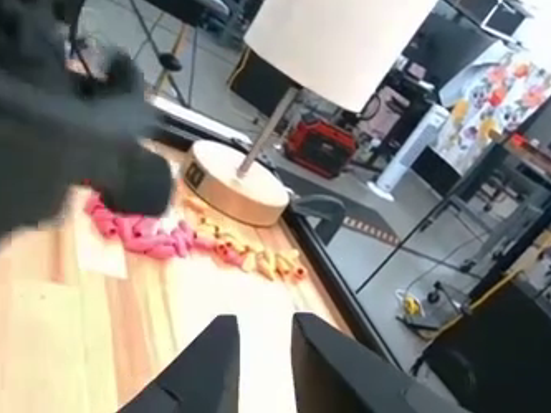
Input: What's the distance from my viewpoint to the spot at column 278, row 308? Report lengths in metres. Digits only.
Output: 0.51
Input: Tell me how far into the scene the spot at column 244, row 111 sits, measured from the camera. Report lengths in metres. Digits only.
Output: 3.78
Input: Is the spot at column 27, row 238 further away from the camera than the spot at column 369, row 220? Return a boolean.
Output: false
Input: So how far away from us is the spot at column 220, row 56 in this picture? Report lengths in metres. Digits only.
Output: 4.90
Input: How far off is the spot at column 215, row 81 from whoever took this picture? Report lengths in metres. Digits only.
Output: 4.09
Input: Estimate the camera's range to the spot at column 455, row 189. Report lengths in metres. Digits only.
Output: 4.05
Input: Between the spot at column 278, row 308 and the spot at column 215, row 81, how far is it? Report lengths in metres. Digits only.
Output: 3.75
